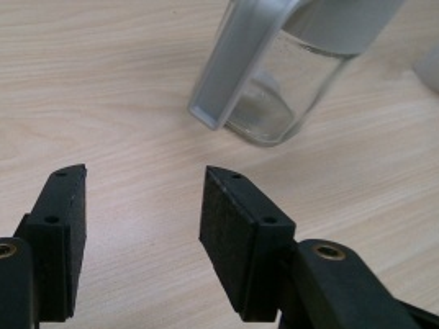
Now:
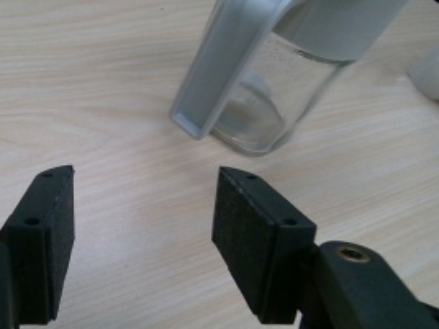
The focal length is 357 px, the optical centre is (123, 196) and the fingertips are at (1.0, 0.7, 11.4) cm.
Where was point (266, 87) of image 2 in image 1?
[275, 83]
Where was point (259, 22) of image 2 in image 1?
[270, 21]
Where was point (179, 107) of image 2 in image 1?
[196, 101]
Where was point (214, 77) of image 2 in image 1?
[229, 73]
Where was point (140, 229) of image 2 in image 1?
[163, 213]
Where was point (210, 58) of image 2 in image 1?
[225, 55]
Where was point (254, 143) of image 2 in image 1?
[266, 134]
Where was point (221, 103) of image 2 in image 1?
[235, 98]
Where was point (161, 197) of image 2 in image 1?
[181, 183]
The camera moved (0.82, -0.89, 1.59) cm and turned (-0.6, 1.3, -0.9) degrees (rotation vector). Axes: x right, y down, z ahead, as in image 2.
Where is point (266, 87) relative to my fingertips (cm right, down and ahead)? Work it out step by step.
In image 1: (275, 83)
Lens distortion: small
Corrected for the turn = (275, 83) rotated by (0.6, -1.3, 0.9) degrees = (268, 82)
Disparity in y = 82 - 87 = -5 px, too small to triangulate
Depth by eye: about 17.7 cm
Right of the camera = (x - centre x) * depth / focal length = (266 - 123) * 17.7 / 357 = 7.1 cm
Down from the camera = (y - centre y) * depth / focal length = (87 - 196) * 17.7 / 357 = -5.4 cm
From the fingertips = (right, down, depth) - fingertips = (7.1, -5.4, 17.7) - (1.0, 0.7, 11.4) = (6.1, -6.1, 6.3) cm
Would the fingertips close on that exact spot? no
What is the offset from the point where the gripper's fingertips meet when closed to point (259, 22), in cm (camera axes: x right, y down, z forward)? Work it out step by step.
In image 1: (270, 21)
Lens distortion: small
Corrected for the turn = (270, 21) rotated by (0.6, -1.3, 0.9) degrees = (264, 20)
Disparity in x = 264 - 259 = 5 px, too small to triangulate
Depth by eye: about 13.5 cm
Right of the camera = (x - centre x) * depth / focal length = (259 - 123) * 13.5 / 357 = 5.1 cm
Down from the camera = (y - centre y) * depth / focal length = (22 - 196) * 13.5 / 357 = -6.6 cm
From the fingertips = (right, down, depth) - fingertips = (5.1, -6.6, 13.5) - (1.0, 0.7, 11.4) = (4.1, -7.3, 2.1) cm
Would the fingertips close on that exact spot? no
